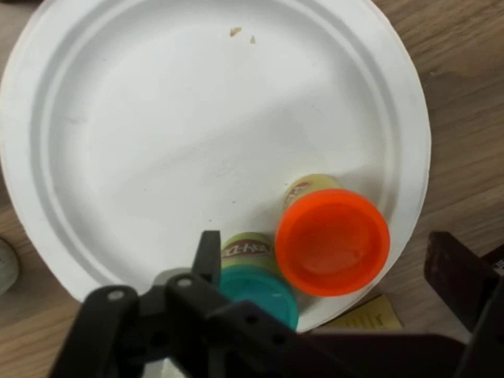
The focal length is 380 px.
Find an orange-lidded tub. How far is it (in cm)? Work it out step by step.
Position in the image: (332, 243)
Endpoints: (291, 282), (371, 202)
Apparent span = √((371 − 291)² + (282 − 202)²) = 113 px
True span ≈ 5.0 cm
Distance = focal length × true span ÷ apparent span = 380 × 5.0 ÷ 113 = 16.8 cm
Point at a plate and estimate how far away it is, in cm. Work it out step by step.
Position in the image: (208, 121)
Endpoints: (1, 165), (429, 165)
Apparent span = 429 − 1 = 428 px
True span ≈ 21.6 cm
Distance = focal length × true span ÷ apparent span = 380 × 21.6 ÷ 428 = 19.2 cm
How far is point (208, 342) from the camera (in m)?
0.096
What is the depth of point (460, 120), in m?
0.205
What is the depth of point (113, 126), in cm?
20.7
